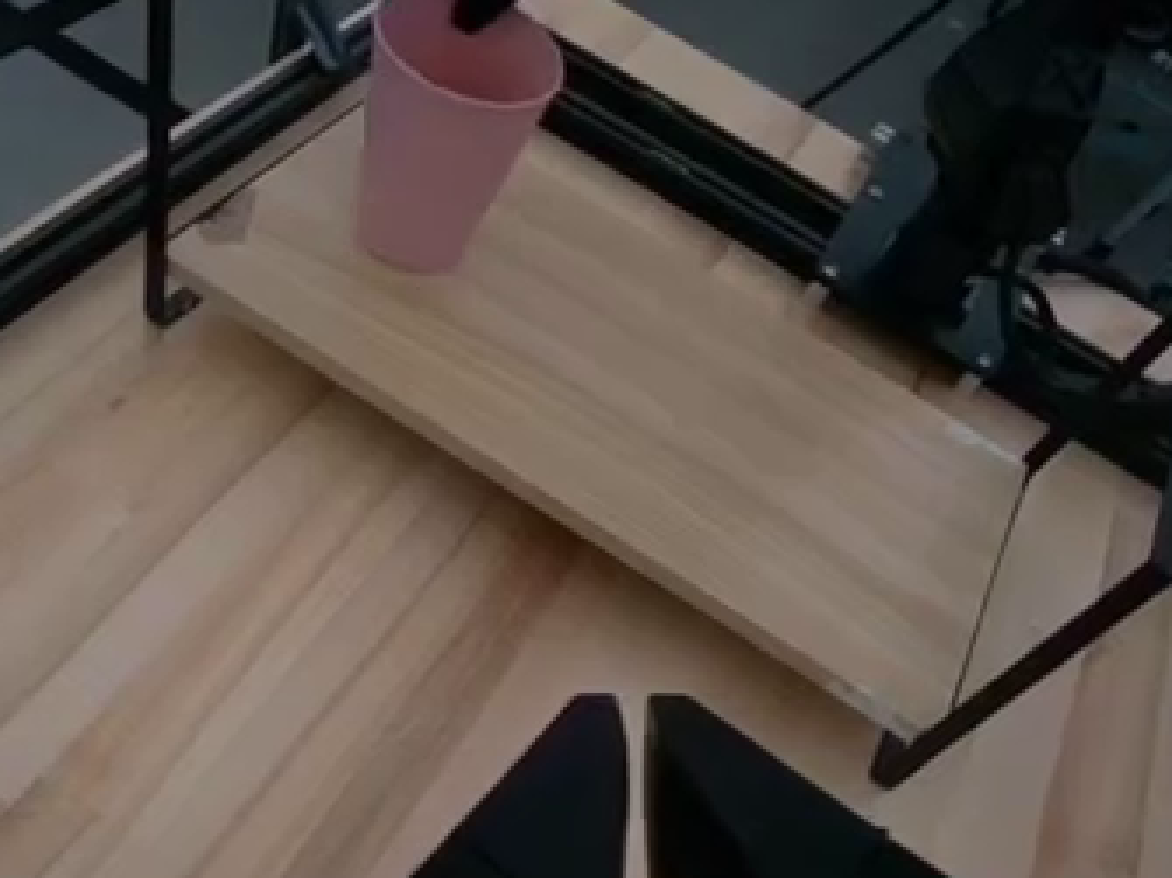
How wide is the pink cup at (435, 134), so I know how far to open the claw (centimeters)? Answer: 6.7 centimeters
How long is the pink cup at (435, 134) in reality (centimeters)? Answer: 10.5 centimeters
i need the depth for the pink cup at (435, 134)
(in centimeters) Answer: 47.0 centimeters
